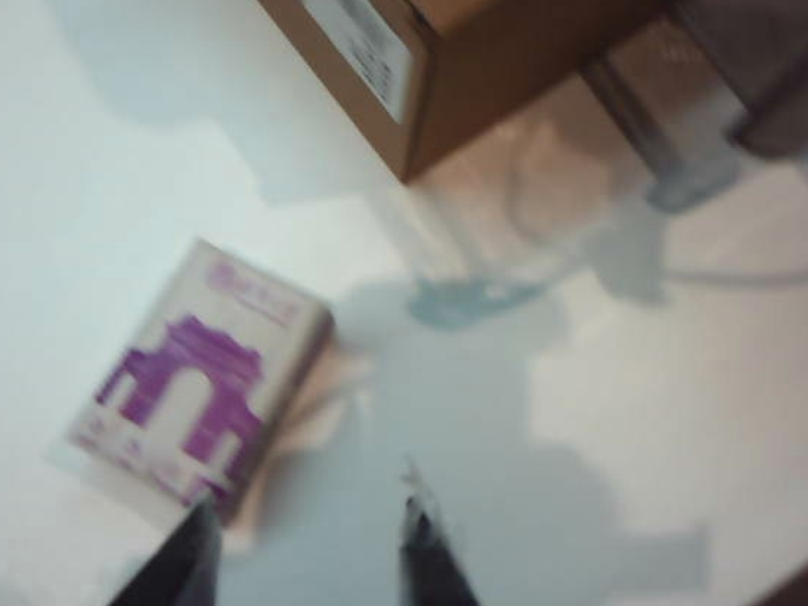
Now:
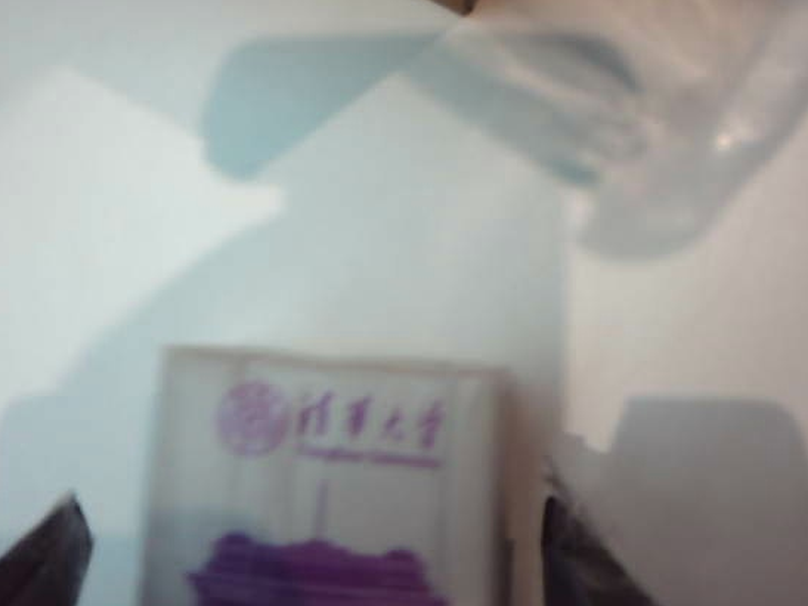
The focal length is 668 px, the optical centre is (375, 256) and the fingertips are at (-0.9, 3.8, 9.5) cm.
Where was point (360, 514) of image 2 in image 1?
[246, 330]
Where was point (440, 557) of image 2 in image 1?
[270, 360]
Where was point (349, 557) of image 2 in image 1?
[234, 344]
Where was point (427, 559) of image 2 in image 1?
[264, 358]
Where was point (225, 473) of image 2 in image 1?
[200, 292]
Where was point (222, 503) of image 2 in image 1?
[194, 302]
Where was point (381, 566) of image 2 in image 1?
[246, 353]
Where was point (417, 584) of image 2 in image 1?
[255, 365]
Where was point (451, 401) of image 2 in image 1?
[302, 306]
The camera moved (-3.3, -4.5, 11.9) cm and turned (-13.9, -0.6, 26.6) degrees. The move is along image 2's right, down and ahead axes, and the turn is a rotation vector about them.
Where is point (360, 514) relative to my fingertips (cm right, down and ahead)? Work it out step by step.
In image 1: (246, 330)
Lens distortion: small
Without the rotation = (246, 330) rotated by (13.9, 0.6, -26.6) degrees = (263, 221)
Disparity in y = 221 - 514 = -293 px
Pixels from centre = 221 - 256 = -35 px
Depth = (focal length · move down - pixels from centre · move ahead) / disparity = (668 · (-4.5) - (-35) · 11.9) / (-293) = (-3006 - (-416.5)) / (-293) = -2589.5 / (-293) = 8.8 cm
Right of the camera = (x - centre x) · depth / focal length = (360 - 375) · 8.8 / 668 = -0.2 cm
Down from the camera = (y - centre y) · depth / focal length = (514 - 256) · 8.8 / 668 = 3.4 cm
From the fingertips = (right, down, depth) - fingertips = (-0.2, 3.4, 8.8) - (-0.9, 3.8, 9.5) = (0.7, -0.4, -0.7) cm
Between the fingers? yes
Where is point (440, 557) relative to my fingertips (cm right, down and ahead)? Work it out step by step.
In image 1: (270, 360)
Lens distortion: small
Without the rotation = (270, 360) rotated by (13.9, 0.6, -26.6) degrees = (299, 236)
Disparity in y = 236 - 557 = -321 px
Pixels from centre = 236 - 256 = -20 px
Depth = (focal length · move down - pixels from centre · move ahead) / disparity = (668 · (-4.5) - (-20) · 11.9) / (-321) = (-3006 - (-238)) / (-321) = -2768 / (-321) = 8.6 cm
Right of the camera = (x - centre x) · depth / focal length = (440 - 375) · 8.6 / 668 = 0.8 cm
Down from the camera = (y - centre y) · depth / focal length = (557 - 256) · 8.6 / 668 = 3.9 cm
From the fingertips = (right, down, depth) - fingertips = (0.8, 3.9, 8.6) - (-0.9, 3.8, 9.5) = (1.7, 0.1, -0.9) cm
Between the fingers? yes
